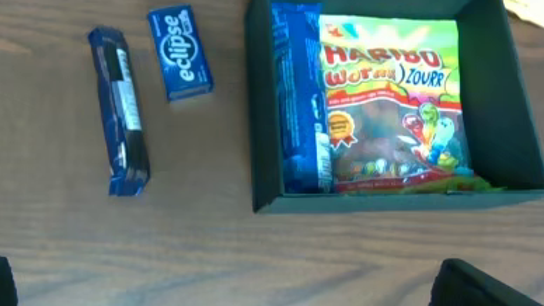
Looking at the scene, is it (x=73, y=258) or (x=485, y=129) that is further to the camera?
(x=485, y=129)

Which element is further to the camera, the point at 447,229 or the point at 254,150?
the point at 447,229

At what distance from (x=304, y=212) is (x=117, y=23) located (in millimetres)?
230

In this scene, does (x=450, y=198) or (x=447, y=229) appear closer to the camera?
(x=450, y=198)

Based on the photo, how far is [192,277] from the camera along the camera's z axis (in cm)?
34.9

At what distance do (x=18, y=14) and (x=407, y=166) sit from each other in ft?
1.166

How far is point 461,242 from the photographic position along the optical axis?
0.404 metres

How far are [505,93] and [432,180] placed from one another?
0.301ft

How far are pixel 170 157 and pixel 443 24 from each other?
28.0cm

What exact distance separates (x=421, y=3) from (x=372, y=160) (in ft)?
0.491

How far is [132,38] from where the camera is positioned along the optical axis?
0.386 meters

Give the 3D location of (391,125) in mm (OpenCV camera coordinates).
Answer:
(100, -24, 399)

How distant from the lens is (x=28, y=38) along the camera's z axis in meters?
0.365

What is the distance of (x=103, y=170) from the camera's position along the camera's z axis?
353 mm

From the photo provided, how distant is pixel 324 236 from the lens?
37.9cm

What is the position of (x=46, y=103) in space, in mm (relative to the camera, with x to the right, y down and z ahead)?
(-186, -41, 356)

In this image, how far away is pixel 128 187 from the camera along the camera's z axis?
33.6 centimetres

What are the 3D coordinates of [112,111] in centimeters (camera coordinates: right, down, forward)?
(-12.3, -3.2, 33.9)

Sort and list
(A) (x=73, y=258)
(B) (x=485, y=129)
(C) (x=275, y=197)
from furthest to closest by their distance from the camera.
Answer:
(B) (x=485, y=129), (A) (x=73, y=258), (C) (x=275, y=197)

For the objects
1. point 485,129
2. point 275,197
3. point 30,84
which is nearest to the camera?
point 275,197

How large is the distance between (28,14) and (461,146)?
15.61 inches

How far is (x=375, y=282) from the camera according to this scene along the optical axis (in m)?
0.379

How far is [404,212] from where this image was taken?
1.309 ft
